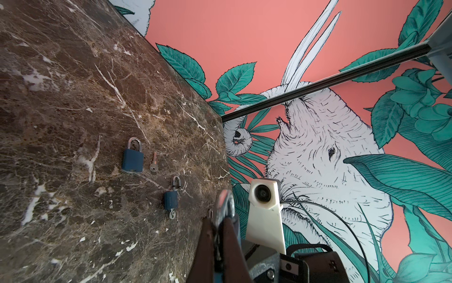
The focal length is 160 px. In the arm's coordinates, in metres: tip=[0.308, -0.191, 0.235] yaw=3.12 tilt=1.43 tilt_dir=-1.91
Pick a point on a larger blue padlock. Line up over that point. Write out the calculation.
Larger blue padlock: pixel (132, 160)
Where the gripper would land: (20, 260)
Gap right in the image ~ 0.057 m
Gap up in the image ~ 0.146 m
Image right, in the arm's axes = (cos(yaw), sin(yaw)) = (cos(3.12), sin(3.12)) = (-1.000, 0.022)
Image up, in the arm's axes = (-sin(yaw), cos(yaw)) = (-0.022, -1.000)
Move = gap right * image right + gap up * image up = 0.057 * (-1.000, 0.022) + 0.146 * (-0.022, -1.000) = (-0.060, -0.145) m
New position = tip + move = (0.308, -0.191) + (-0.060, -0.145) = (0.248, -0.336) m
Distance to move = sqrt((-0.060)**2 + (-0.145)**2) = 0.157 m
Already lined up (within 0.02 m)? 0.157 >= 0.02, so no
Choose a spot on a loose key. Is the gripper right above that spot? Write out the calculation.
Loose key: pixel (154, 165)
Where the gripper would land: (20, 260)
Gap right in the image ~ 0.111 m
Gap up in the image ~ 0.172 m
Image right, in the arm's axes = (cos(yaw), sin(yaw)) = (cos(3.12), sin(3.12)) = (-1.000, 0.022)
Image up, in the arm's axes = (-sin(yaw), cos(yaw)) = (-0.022, -1.000)
Move = gap right * image right + gap up * image up = 0.111 * (-1.000, 0.022) + 0.172 * (-0.022, -1.000) = (-0.115, -0.170) m
New position = tip + move = (0.308, -0.191) + (-0.115, -0.170) = (0.193, -0.361) m
Distance to move = sqrt((-0.115)**2 + (-0.170)**2) = 0.205 m
Lined up (within 0.02 m)? 0.205 >= 0.02, so no
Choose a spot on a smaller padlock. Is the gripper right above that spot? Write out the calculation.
Smaller padlock: pixel (171, 199)
Where the gripper would land: (20, 260)
Gap right in the image ~ 0.178 m
Gap up in the image ~ 0.125 m
Image right, in the arm's axes = (cos(yaw), sin(yaw)) = (cos(3.12), sin(3.12)) = (-1.000, 0.022)
Image up, in the arm's axes = (-sin(yaw), cos(yaw)) = (-0.022, -1.000)
Move = gap right * image right + gap up * image up = 0.178 * (-1.000, 0.022) + 0.125 * (-0.022, -1.000) = (-0.181, -0.121) m
New position = tip + move = (0.308, -0.191) + (-0.181, -0.121) = (0.127, -0.312) m
Distance to move = sqrt((-0.181)**2 + (-0.121)**2) = 0.218 m
Lined up (within 0.02 m)? 0.218 >= 0.02, so no
